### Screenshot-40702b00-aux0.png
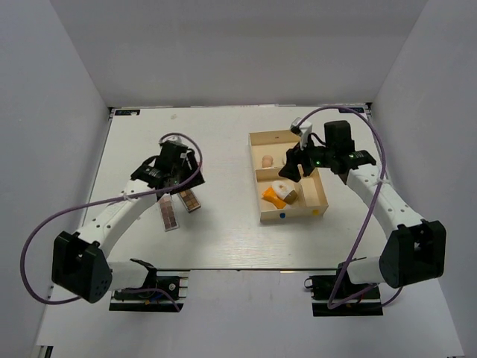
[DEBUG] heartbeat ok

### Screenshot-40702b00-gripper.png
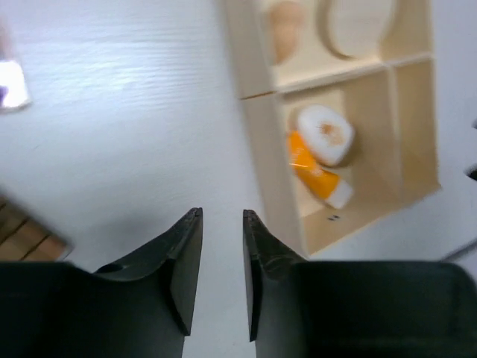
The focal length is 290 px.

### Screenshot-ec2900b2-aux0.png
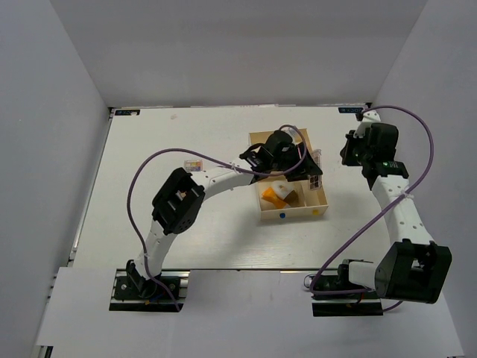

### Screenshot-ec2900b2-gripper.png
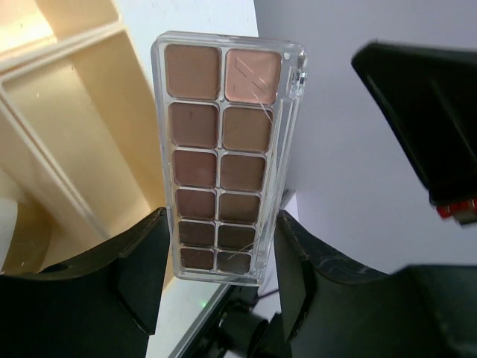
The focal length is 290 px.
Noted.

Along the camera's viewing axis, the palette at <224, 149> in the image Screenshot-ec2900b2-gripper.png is 11.5 cm out.
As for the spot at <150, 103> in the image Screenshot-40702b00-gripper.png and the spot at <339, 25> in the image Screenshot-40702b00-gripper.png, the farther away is the spot at <339, 25> in the image Screenshot-40702b00-gripper.png.
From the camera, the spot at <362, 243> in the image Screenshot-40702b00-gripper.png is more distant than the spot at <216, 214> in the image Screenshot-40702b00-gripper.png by 11.1 cm.
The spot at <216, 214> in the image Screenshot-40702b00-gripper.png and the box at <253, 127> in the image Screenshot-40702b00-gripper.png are 10.3 cm apart.
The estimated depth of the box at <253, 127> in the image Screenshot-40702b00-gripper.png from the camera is 30.9 cm.
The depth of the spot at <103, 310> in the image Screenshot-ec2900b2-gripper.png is 7.1 cm.
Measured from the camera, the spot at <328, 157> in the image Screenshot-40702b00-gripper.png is 34.4 cm away.
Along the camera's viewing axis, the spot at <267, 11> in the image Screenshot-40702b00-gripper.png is 30.8 cm out.
